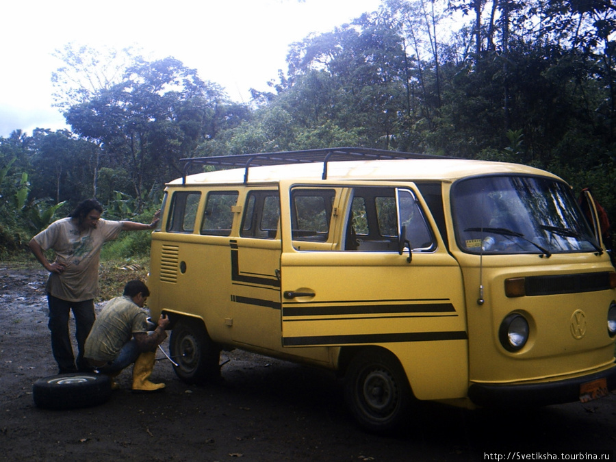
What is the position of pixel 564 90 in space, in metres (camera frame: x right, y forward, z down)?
(5.93, 14.34, -3.26)

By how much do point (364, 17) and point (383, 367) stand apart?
22729 mm

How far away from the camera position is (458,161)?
542 centimetres

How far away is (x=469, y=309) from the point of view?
14.5 ft

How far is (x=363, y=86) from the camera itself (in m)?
23.1

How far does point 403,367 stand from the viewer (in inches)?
181

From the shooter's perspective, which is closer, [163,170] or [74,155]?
[163,170]

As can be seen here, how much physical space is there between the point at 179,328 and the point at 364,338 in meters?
3.06

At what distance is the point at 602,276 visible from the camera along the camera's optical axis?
15.6ft

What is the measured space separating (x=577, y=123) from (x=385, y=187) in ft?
37.5

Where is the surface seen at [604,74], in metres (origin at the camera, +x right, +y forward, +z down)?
(6.63, 13.88, -3.51)

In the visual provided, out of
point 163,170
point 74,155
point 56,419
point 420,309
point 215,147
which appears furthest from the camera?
point 74,155

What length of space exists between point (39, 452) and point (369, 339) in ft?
8.52

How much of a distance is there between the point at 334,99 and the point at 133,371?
18093 millimetres

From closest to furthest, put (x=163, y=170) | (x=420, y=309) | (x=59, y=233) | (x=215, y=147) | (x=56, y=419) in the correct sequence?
(x=420, y=309)
(x=56, y=419)
(x=59, y=233)
(x=215, y=147)
(x=163, y=170)

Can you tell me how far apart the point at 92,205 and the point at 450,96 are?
484 inches

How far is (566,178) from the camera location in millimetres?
11227

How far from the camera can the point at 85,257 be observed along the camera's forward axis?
662 centimetres

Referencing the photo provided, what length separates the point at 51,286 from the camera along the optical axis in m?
6.54

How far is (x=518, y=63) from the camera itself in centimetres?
1440

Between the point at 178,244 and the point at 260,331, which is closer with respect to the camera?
the point at 260,331

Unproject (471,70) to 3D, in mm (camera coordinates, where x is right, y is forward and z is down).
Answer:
(4439, 16844, -4355)

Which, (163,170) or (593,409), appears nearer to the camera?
(593,409)
